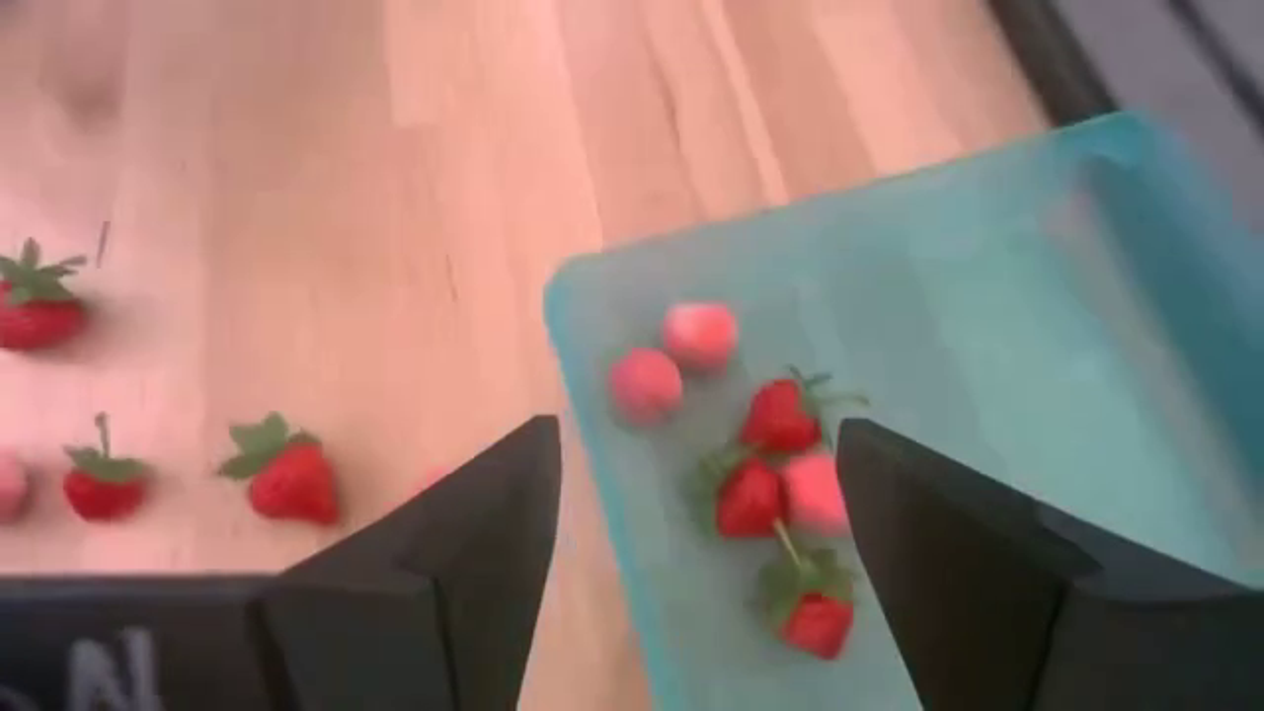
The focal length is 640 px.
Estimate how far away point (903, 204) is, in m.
0.32
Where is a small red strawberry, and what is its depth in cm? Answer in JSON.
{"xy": [103, 484], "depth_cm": 24.7}
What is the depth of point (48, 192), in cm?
31.0
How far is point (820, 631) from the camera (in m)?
0.23
